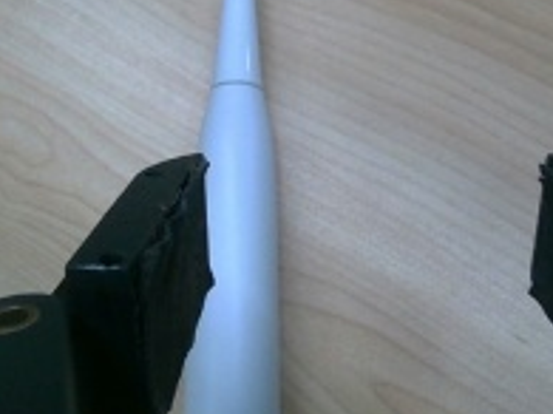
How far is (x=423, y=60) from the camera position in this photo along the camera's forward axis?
0.194 meters

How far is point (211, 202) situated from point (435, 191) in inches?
2.65

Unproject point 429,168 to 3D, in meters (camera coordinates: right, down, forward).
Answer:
(0.047, -0.012, 0.187)

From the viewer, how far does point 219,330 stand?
6.44 inches

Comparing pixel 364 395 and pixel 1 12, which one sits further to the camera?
pixel 1 12

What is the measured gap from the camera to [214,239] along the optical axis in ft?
0.557

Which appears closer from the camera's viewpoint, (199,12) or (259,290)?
(259,290)

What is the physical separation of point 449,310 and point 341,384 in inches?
1.46

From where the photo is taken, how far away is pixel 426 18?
7.78 inches

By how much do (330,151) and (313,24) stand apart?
0.045 m

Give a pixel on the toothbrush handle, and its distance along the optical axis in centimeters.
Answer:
(233, 301), 16.4 centimeters

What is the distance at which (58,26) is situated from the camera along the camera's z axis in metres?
0.209

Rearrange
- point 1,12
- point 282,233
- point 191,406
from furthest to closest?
point 1,12 → point 282,233 → point 191,406

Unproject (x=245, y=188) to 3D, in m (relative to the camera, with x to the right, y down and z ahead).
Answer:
(-0.009, -0.005, 0.175)

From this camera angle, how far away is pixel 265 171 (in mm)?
180

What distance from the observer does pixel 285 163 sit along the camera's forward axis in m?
0.191

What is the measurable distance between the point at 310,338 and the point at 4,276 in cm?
9.4

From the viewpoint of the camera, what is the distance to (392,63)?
0.195 metres
